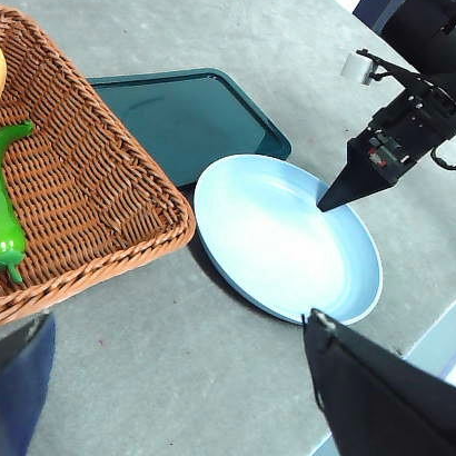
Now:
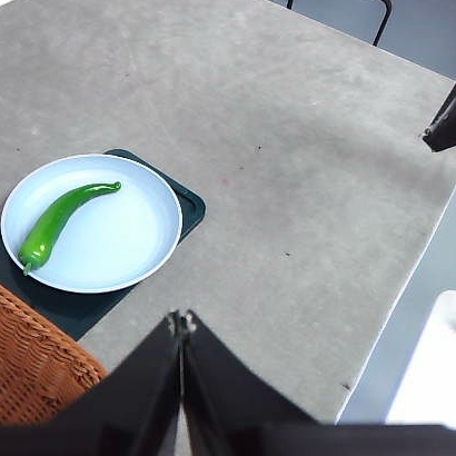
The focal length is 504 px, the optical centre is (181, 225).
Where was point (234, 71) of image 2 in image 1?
[334, 65]
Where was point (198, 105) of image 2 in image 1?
[297, 74]
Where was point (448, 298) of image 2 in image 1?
out of view
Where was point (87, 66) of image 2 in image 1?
[203, 1]
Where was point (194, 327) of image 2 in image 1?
on the gripper
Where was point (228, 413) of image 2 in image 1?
on the gripper
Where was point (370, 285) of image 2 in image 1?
[433, 279]
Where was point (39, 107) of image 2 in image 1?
[152, 10]
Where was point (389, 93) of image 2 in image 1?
out of view
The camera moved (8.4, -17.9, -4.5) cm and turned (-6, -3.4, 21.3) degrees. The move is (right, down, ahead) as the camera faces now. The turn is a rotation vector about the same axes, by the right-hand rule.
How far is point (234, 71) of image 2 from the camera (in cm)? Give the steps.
Same point in image 1: (334, 65)
Lens distortion: small
Without the rotation = (334, 65) rotated by (6, 3.4, -21.3) degrees = (291, -52)
Parallax in y = -52 - 71 = -123 px
Pixels from centre = -52 - 225 = -277 px
Depth = (focal length * move down - pixels from centre * move ahead) / parallax = (504 * (-17.9) - (-277) * (-4.5)) / (-123) = (-9021.6 - 1246.5) / (-123) = -10268.1 / (-123) = 83.5 cm
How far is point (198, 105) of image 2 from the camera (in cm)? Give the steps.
Same point in image 1: (297, 74)
Lens distortion: small
Without the rotation = (297, 74) rotated by (6, 3.4, -21.3) degrees = (257, -27)
Parallax in y = -27 - 105 = -132 px
Pixels from centre = -27 - 225 = -252 px
Depth = (focal length * move down - pixels from centre * move ahead) / parallax = (504 * (-17.9) - (-252) * (-4.5)) / (-132) = (-9021.6 - 1134) / (-132) = -10155.6 / (-132) = 76.9 cm
